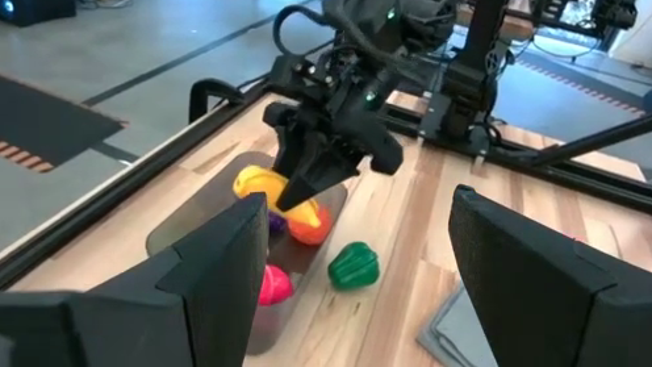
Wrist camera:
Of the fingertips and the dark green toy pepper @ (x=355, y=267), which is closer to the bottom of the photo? The dark green toy pepper @ (x=355, y=267).
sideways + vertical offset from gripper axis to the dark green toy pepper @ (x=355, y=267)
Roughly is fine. 3 cm right; 23 cm down.
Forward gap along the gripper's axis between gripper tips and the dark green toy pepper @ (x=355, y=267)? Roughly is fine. About 28 cm.
